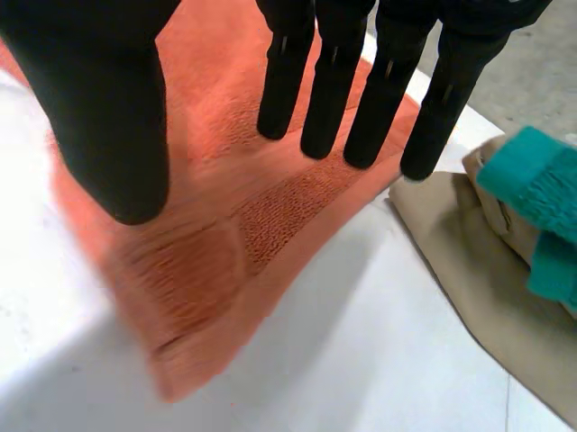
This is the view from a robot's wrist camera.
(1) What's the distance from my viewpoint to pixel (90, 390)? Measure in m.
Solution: Somewhere near 0.116 m.
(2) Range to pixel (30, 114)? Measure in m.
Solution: It's roughly 0.159 m from the lens.
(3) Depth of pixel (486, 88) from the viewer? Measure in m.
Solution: Somewhere near 0.513 m.
